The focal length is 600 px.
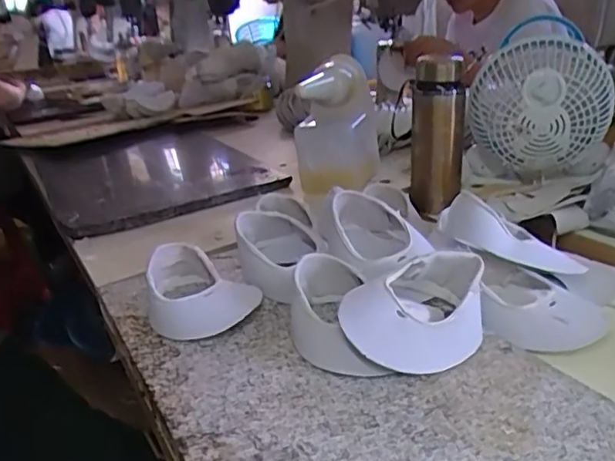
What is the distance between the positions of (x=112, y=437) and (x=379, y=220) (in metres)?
1.053

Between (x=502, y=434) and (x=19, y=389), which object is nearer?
(x=502, y=434)

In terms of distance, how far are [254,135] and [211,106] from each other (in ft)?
1.390

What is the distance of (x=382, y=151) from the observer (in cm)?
122.7

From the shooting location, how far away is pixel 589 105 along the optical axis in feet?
2.808

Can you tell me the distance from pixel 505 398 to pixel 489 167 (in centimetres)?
60.2

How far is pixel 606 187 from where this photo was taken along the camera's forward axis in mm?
728

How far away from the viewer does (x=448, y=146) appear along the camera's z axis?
90.7 centimetres

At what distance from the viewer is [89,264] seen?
0.852 metres

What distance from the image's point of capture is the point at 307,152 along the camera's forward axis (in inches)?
38.97

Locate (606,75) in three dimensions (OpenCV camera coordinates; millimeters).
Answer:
(448, -233, 889)

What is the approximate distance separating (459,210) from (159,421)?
40.5 centimetres

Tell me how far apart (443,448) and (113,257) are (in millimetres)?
582

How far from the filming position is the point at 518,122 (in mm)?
877

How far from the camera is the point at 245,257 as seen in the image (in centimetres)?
70.7

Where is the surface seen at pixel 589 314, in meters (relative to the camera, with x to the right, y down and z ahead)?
(0.279, 0.083, 0.589)

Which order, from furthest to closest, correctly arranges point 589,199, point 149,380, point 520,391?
point 589,199 → point 149,380 → point 520,391

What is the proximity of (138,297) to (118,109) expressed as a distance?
47.25 inches

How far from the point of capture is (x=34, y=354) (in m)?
1.312

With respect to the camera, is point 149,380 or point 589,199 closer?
point 149,380

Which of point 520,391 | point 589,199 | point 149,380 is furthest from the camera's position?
point 589,199

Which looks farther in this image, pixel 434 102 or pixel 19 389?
pixel 19 389

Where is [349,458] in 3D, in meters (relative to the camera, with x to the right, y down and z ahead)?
(0.030, 0.164, 0.429)
